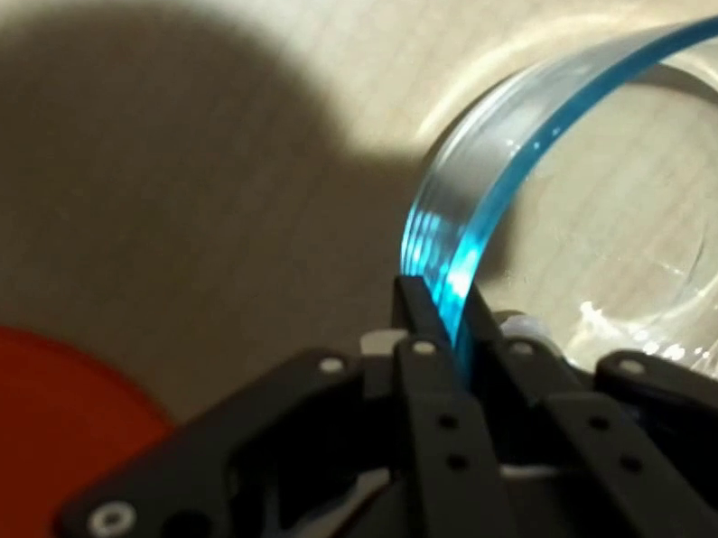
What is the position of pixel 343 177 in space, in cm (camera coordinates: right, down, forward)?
(-0.5, -3.0, 21.2)

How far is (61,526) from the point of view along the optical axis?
0.082 meters

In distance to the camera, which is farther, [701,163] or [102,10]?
[701,163]

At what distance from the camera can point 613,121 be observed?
223 mm

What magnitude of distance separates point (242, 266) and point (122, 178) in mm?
47

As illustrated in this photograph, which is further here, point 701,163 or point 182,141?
point 701,163

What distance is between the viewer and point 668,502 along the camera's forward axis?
0.271 feet

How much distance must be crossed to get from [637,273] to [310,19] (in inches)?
5.66

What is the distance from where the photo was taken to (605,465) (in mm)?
92

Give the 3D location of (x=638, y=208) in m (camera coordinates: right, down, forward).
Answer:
(0.096, -0.021, 0.235)

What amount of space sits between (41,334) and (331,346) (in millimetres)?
95

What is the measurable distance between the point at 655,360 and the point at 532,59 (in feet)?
0.392

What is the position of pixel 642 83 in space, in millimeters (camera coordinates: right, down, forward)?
(91, -60, 220)

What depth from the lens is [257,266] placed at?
0.216m

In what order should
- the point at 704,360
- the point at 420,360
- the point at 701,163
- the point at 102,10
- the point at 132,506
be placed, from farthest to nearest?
1. the point at 704,360
2. the point at 701,163
3. the point at 102,10
4. the point at 420,360
5. the point at 132,506

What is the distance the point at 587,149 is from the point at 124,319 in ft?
0.533

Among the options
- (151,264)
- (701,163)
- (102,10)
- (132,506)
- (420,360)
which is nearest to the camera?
(132,506)

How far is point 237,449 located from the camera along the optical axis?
0.098m

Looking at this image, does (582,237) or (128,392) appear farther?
(582,237)

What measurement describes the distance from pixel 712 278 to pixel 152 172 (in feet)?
0.654

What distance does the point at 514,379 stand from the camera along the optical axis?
0.124 metres

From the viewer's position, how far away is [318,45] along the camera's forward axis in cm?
19.7

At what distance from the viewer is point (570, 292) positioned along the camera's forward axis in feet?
0.787
